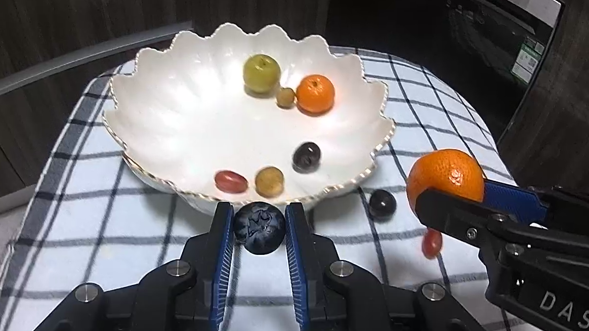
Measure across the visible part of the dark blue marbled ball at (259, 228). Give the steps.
True span: about 2.1 cm
Edges: (259, 202), (259, 255)
Span in the image = 255 - 202 = 53 px
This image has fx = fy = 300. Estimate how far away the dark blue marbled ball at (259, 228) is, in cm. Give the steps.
Depth = focal length * true span / span in the image = 300 * 2.1 / 53 = 11.9 cm
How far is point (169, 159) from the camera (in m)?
0.287
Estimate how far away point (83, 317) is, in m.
0.053
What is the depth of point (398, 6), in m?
0.615
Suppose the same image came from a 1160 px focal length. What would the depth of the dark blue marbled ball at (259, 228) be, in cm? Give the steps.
Depth = focal length * true span / span in the image = 1160 * 2.1 / 53 = 46.0 cm
